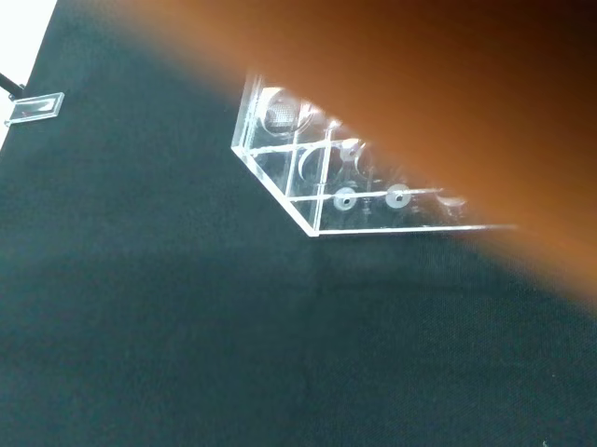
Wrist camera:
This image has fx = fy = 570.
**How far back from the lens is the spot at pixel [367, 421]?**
The range from the camera to the spot at pixel [367, 421] is 217mm.

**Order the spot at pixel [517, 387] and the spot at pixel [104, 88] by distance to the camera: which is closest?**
Of the spot at pixel [517, 387] and the spot at pixel [104, 88], the lower depth value goes to the spot at pixel [517, 387].

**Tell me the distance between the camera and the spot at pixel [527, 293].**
Relative to the camera, the spot at pixel [527, 293] sits at a depth of 216mm.

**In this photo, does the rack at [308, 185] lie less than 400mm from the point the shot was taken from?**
yes

